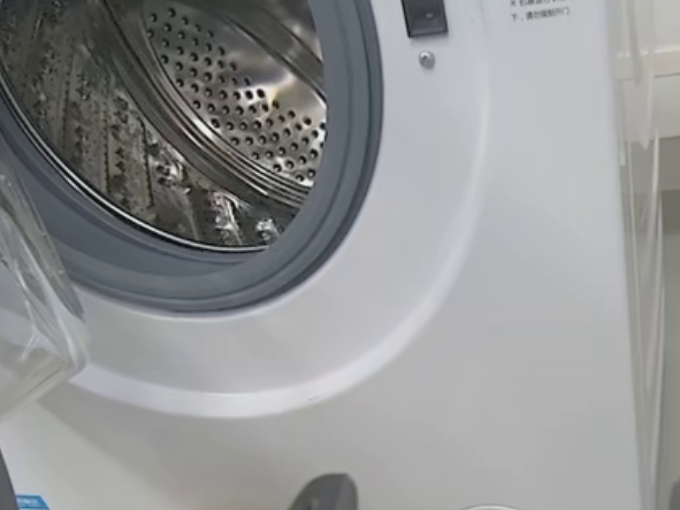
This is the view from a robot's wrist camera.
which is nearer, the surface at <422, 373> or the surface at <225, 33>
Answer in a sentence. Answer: The surface at <422, 373> is nearer.
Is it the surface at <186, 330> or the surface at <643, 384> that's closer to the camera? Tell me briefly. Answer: the surface at <643, 384>
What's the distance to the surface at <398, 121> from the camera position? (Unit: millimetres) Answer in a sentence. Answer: It's 441 millimetres away.
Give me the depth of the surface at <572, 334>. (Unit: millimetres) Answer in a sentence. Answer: I'd estimate 440 millimetres.
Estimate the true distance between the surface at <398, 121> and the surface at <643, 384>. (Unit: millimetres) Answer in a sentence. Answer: That's roughly 222 millimetres.
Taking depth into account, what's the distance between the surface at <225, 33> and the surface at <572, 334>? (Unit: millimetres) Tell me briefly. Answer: Best guess: 464 millimetres.
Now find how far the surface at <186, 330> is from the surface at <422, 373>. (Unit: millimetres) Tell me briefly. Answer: Close to 170 millimetres.
